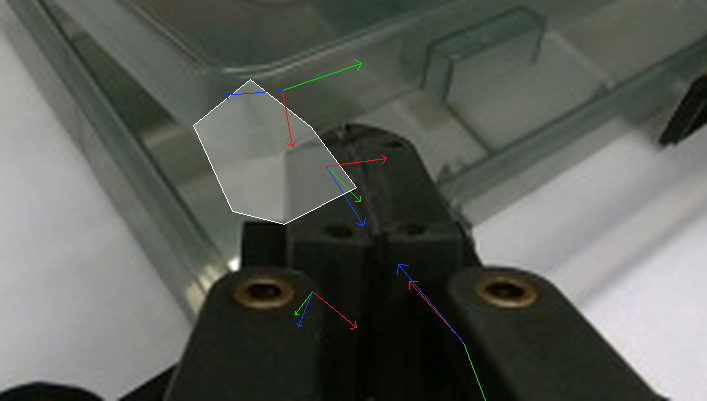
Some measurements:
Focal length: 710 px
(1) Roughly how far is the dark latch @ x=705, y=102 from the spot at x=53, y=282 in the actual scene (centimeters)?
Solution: 17.2 cm.
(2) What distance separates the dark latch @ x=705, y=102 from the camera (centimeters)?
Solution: 19.7 cm.
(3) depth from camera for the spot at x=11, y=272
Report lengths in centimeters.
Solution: 14.7 cm.
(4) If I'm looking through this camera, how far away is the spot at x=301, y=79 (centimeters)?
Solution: 7.7 cm.
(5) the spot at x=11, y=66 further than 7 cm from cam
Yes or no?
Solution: Yes.
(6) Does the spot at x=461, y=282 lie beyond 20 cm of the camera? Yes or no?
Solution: No.
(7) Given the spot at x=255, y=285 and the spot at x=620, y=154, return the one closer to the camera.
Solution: The spot at x=255, y=285.
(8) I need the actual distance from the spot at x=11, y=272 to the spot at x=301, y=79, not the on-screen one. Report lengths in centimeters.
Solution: 10.1 cm.
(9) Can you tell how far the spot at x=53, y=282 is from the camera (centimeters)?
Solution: 14.8 cm.
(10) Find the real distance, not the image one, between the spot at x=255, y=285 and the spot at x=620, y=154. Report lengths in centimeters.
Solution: 16.2 cm.
